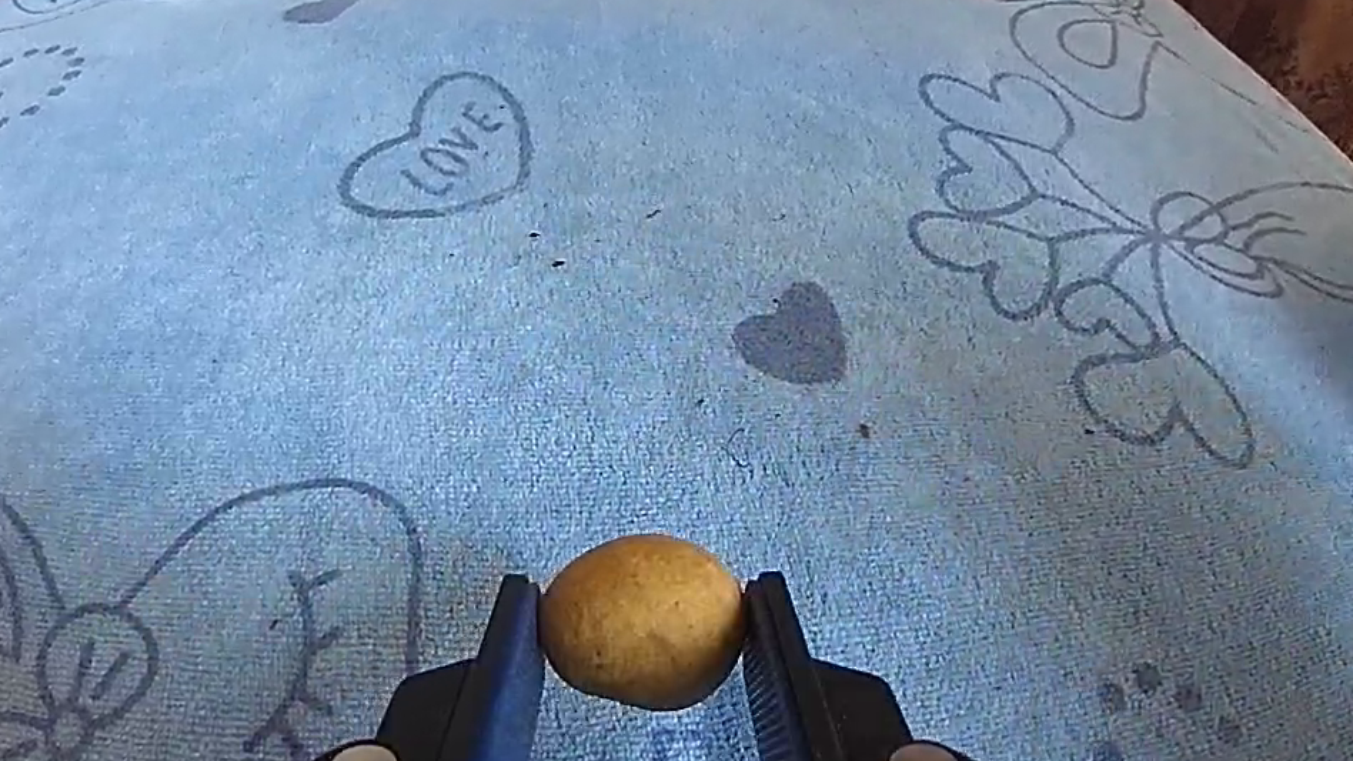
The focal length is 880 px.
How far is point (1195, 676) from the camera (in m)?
0.16
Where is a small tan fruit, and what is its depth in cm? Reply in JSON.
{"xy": [641, 620], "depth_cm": 11.1}
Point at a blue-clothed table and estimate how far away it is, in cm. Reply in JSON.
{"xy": [595, 234], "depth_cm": 24.7}
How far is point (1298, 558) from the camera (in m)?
0.18
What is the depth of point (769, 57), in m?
0.33
